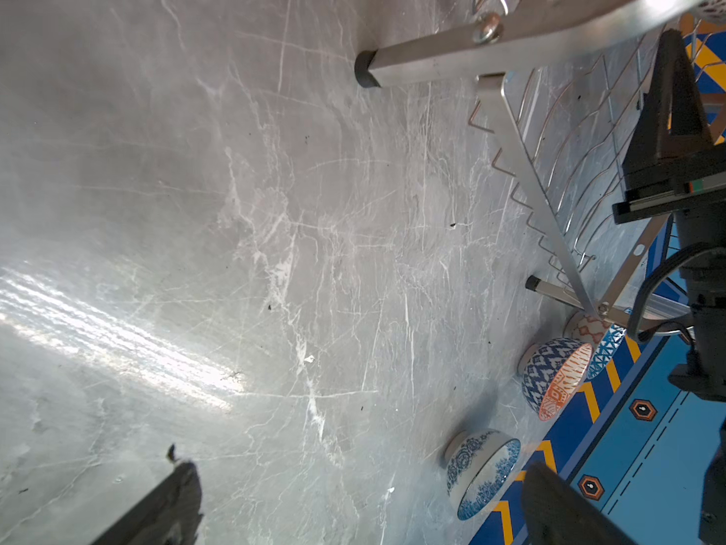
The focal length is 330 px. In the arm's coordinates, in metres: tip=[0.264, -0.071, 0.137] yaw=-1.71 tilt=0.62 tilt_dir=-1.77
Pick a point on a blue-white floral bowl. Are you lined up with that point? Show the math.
Blue-white floral bowl: at (482, 453)
Where the gripper would land if it went straight down: (226, 293)
Gap right in the picture ≈ 0.235 m
Gap up in the picture ≈ -0.258 m
Picture right, in the arm's axes = (cos(yaw), sin(yaw)) = (cos(-1.71), sin(-1.71)) = (-0.139, -0.990)
Picture up, in the arm's axes = (-sin(yaw), cos(yaw)) = (0.990, -0.139)
Move = gap right * picture right + gap up * picture up = 0.235 * (-0.139, -0.990) + (-0.258) * (0.990, -0.139) = (-0.288, -0.197) m
Target = tip + move = (0.264, -0.071) + (-0.288, -0.197) = (-0.024, -0.268) m
Length of the move = sqrt((-0.288)^2 + (-0.197)^2) = 0.349 m
Lined up (within 0.02 m)? 0.349 >= 0.02, so no
